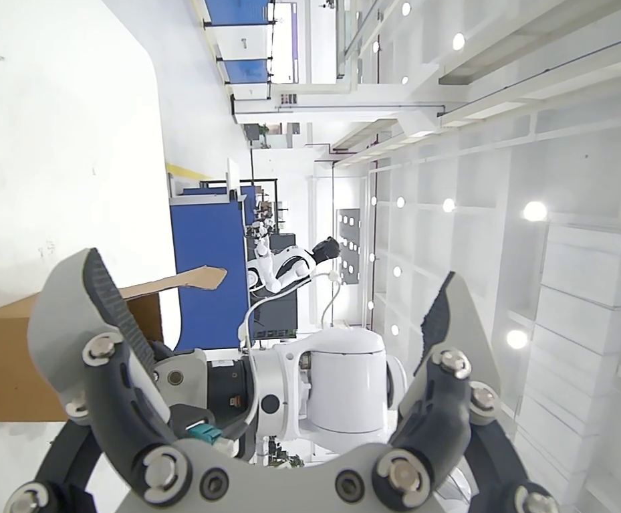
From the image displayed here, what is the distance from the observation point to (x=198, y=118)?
3.993 meters

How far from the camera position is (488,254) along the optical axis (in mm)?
5264

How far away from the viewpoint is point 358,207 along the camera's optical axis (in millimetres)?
7844

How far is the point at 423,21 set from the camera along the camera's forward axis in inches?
217.49

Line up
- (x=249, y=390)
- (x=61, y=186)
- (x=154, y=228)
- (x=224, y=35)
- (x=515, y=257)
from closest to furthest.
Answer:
(x=249, y=390), (x=61, y=186), (x=154, y=228), (x=224, y=35), (x=515, y=257)

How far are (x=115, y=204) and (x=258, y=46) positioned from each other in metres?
5.421

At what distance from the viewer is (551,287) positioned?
4583 mm

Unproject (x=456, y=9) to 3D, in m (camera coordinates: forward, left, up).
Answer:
(4.892, -2.218, 3.729)

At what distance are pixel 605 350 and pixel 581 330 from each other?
34.0 cm

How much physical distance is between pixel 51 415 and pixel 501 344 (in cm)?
601.0

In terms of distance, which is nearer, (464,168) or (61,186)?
(61,186)

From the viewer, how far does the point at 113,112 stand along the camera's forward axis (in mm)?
431

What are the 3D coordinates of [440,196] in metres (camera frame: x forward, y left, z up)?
(6.298, -2.453, 1.126)

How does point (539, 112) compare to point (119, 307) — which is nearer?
point (119, 307)

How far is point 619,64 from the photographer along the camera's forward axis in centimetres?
343.5

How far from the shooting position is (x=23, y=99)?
0.256 m

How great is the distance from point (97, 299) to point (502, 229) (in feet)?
18.934

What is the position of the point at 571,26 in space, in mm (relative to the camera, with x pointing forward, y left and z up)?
(3908, -3198, 2805)

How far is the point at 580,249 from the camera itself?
13.956 feet

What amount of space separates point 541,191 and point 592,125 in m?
0.994

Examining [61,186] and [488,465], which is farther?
[61,186]

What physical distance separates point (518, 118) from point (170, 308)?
5.881 meters

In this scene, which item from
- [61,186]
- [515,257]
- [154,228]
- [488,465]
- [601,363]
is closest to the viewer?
[488,465]
